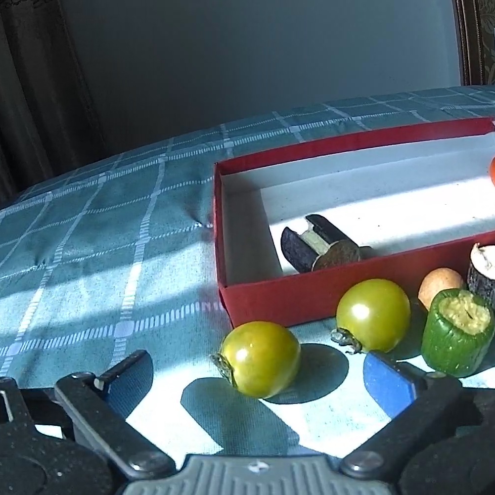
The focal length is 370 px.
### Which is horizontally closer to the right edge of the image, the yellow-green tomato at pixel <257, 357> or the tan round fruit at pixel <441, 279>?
The tan round fruit

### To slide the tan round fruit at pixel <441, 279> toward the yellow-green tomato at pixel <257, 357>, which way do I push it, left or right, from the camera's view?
Left

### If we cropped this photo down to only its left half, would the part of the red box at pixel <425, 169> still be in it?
No

